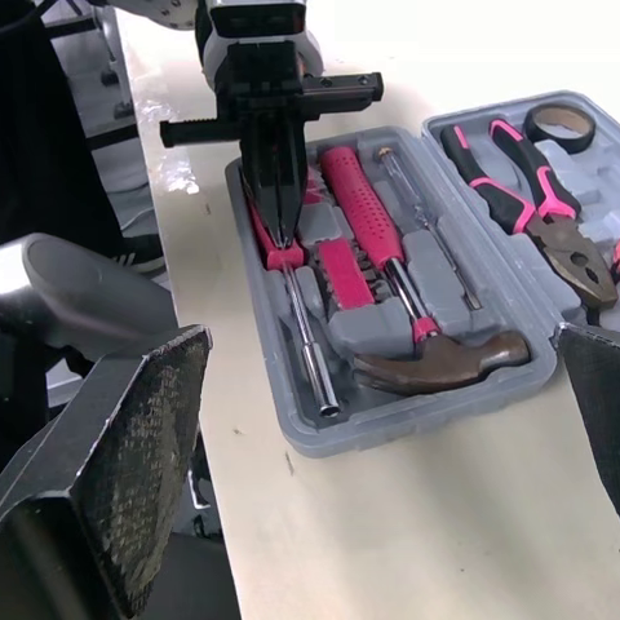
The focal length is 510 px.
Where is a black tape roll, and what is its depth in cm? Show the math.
Pixel: (550, 115)
Opposite edges: (528, 115), (593, 136)
Size in pixels = √((593 − 528)² + (136 − 115)²) = 68 px
Real size ≈ 4.2 cm
Distance from the camera = focal length × real size ÷ size in pixels = 510 × 4.2 ÷ 68 = 31.5 cm
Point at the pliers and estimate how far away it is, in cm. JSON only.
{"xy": [545, 218], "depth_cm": 27.1}
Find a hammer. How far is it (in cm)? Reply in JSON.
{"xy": [444, 364], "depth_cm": 21.5}
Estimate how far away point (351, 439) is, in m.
0.199
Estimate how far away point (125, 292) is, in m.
0.414
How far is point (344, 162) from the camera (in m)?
0.306
